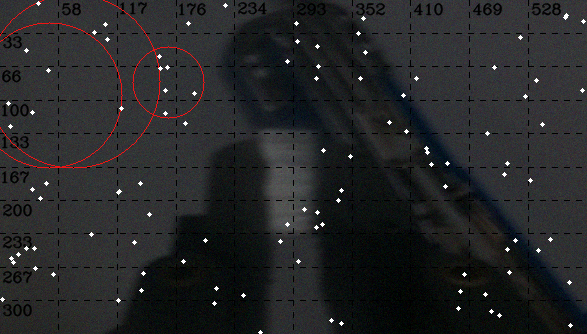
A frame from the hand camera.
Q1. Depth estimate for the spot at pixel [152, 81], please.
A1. 22.0 cm

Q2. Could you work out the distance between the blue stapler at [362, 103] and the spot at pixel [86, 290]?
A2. 10.8 cm

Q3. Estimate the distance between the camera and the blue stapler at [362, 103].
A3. 18.0 cm

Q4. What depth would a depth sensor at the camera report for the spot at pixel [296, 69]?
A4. 19.5 cm

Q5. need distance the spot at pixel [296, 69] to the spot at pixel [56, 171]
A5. 9.6 cm

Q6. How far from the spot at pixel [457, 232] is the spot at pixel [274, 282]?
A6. 5.9 cm

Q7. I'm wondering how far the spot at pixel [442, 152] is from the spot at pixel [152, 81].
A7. 11.6 cm

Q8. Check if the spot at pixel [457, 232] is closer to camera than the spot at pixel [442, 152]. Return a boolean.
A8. True

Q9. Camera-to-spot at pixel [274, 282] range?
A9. 17.7 cm

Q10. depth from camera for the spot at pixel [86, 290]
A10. 17.1 cm

